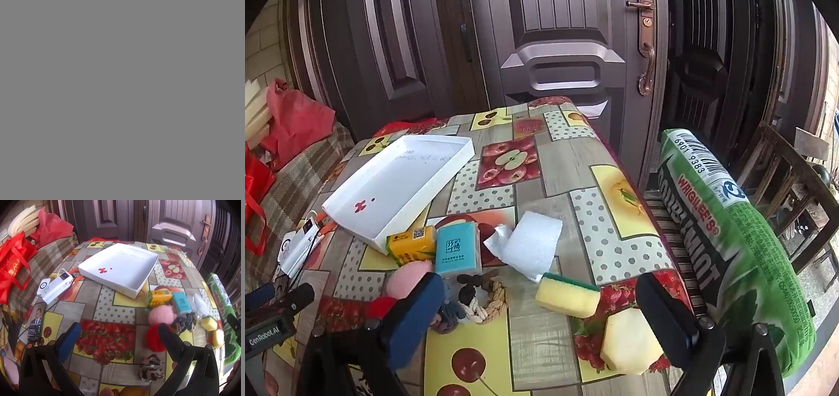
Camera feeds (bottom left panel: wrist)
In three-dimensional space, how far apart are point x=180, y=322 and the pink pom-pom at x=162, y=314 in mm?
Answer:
58
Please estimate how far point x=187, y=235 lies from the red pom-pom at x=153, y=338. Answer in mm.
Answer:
1023
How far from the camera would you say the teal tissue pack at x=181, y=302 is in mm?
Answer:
219
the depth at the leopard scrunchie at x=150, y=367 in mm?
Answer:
139
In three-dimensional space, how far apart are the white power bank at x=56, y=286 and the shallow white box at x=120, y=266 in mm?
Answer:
277
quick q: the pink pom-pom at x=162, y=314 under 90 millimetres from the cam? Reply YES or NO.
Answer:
NO
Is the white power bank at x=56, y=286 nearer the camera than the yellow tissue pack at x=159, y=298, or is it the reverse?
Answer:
yellow tissue pack
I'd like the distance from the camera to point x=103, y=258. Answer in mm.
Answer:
423
